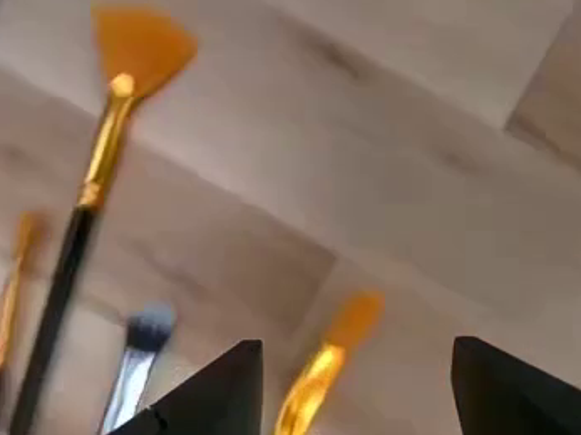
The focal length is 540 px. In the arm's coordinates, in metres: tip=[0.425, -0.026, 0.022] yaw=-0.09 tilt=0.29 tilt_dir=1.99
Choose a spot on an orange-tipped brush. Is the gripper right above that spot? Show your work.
Orange-tipped brush: pixel (308, 388)
Where the gripper would land: (373, 330)
Offset right in the image ≈ -0.016 m
Offset up in the image ≈ -0.014 m
Image right, in the arm's axes = (cos(yaw), sin(yaw)) = (cos(-0.09), sin(-0.09)) = (0.996, -0.090)
Image up, in the arm's axes = (-sin(yaw), cos(yaw)) = (0.090, 0.996)
Move = offset right × image right + offset up × image up = -0.016 × (0.996, -0.090) + (-0.014) × (0.090, 0.996) = (-0.017, -0.013) m
Target = tip + move = (0.425, -0.026) + (-0.017, -0.013) = (0.408, -0.039) m
Length of the move = √((-0.017)² + (-0.013)²) = 0.021 m
Lined up (within 0.02 m)? 0.021 ≥ 0.02, so no
